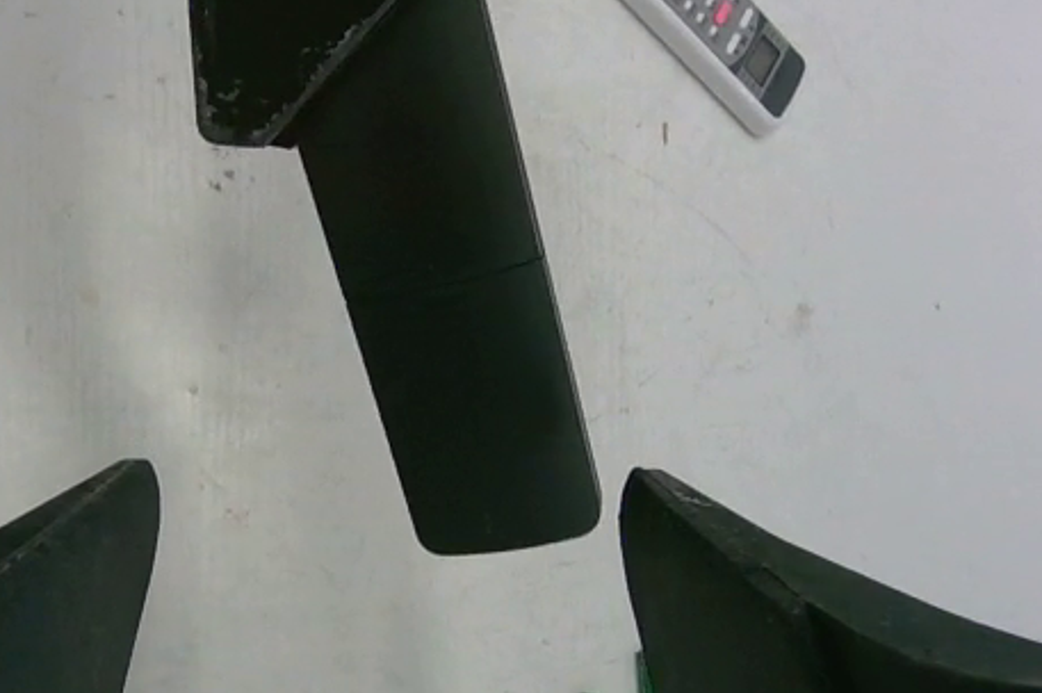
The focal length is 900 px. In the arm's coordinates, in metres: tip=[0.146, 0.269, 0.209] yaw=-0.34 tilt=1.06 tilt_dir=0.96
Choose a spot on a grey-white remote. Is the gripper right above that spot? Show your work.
Grey-white remote: at (717, 26)
Going straight down, the gripper lands at: (158, 489)
Error right in the picture: about 0.268 m
Error up in the picture: about 0.236 m
Picture right, in the arm's axes = (cos(yaw), sin(yaw)) = (cos(-0.34), sin(-0.34)) = (0.943, -0.333)
Picture up, in the arm's axes = (-sin(yaw), cos(yaw)) = (0.333, 0.943)
Move = error right * picture right + error up * picture up = 0.268 * (0.943, -0.333) + 0.236 * (0.333, 0.943) = (0.331, 0.133) m
Target = tip + move = (0.146, 0.269) + (0.331, 0.133) = (0.477, 0.402) m
Length of the move = sqrt(0.331^2 + 0.133^2) = 0.357 m
Lined up (within 0.02 m)? 0.357 >= 0.02, so no
